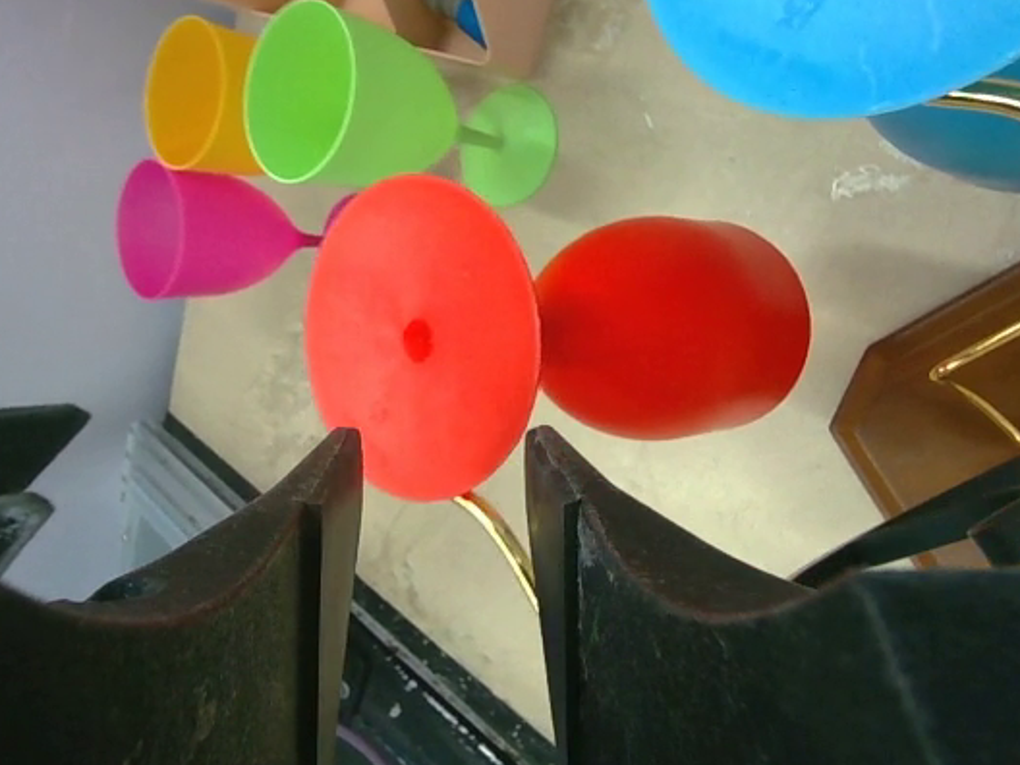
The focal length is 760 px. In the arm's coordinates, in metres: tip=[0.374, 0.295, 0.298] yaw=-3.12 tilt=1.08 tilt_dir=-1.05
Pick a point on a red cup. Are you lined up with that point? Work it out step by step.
Red cup: pixel (677, 321)
Spot straight below the gripper: (494, 433)
Gap right in the picture ≈ 0.003 m
Gap up in the picture ≈ 0.027 m
Picture right, in the arm's axes = (cos(yaw), sin(yaw)) = (cos(-3.12), sin(-3.12)) = (-1.000, -0.022)
Picture up, in the arm's axes = (-sin(yaw), cos(yaw)) = (0.022, -1.000)
Move = gap right · picture right + gap up · picture up = 0.003 · (-1.000, -0.022) + 0.027 · (0.022, -1.000) = (-0.002, -0.027) m
New position = tip + move = (0.374, 0.295) + (-0.002, -0.027) = (0.372, 0.268) m
Length of the move = √((-0.002)² + (-0.027)²) = 0.027 m
Lined up (within 0.02 m)? 0.027 ≥ 0.02, so no
